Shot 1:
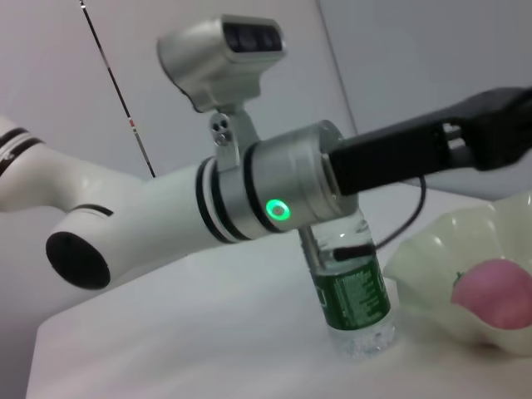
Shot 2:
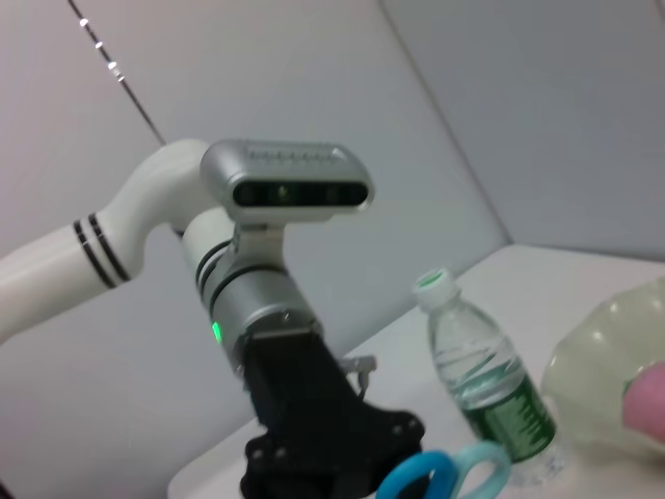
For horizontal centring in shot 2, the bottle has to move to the left.
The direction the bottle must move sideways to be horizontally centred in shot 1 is left.
